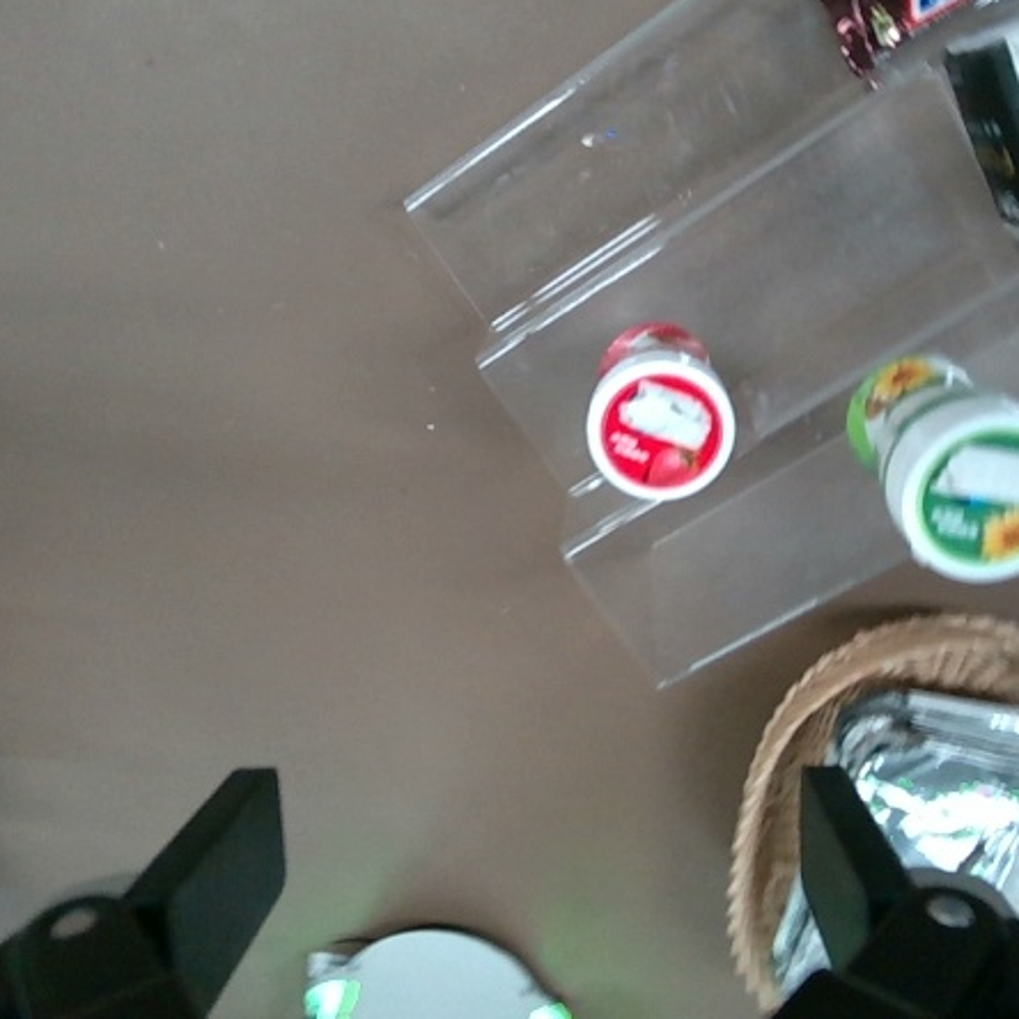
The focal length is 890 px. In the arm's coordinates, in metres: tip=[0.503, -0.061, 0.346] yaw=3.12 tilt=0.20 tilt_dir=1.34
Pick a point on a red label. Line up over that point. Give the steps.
Red label: at (664, 423)
Spot straight below the gripper: (596, 452)
Error right in the picture: about 0.025 m
Error up in the picture: about 0.011 m
Picture right, in the arm's axes = (cos(yaw), sin(yaw)) = (cos(3.12), sin(3.12)) = (-1.000, 0.022)
Picture up, in the arm's axes = (-sin(yaw), cos(yaw)) = (-0.022, -1.000)
Move = error right * picture right + error up * picture up = 0.025 * (-1.000, 0.022) + 0.011 * (-0.022, -1.000) = (-0.025, -0.010) m
Goal = tip + move = (0.503, -0.061) + (-0.025, -0.010) = (0.478, -0.071) m
Length of the move = sqrt((-0.025)^2 + (-0.010)^2) = 0.027 m
Already lined up (within 0.02 m)? 0.027 >= 0.02, so no
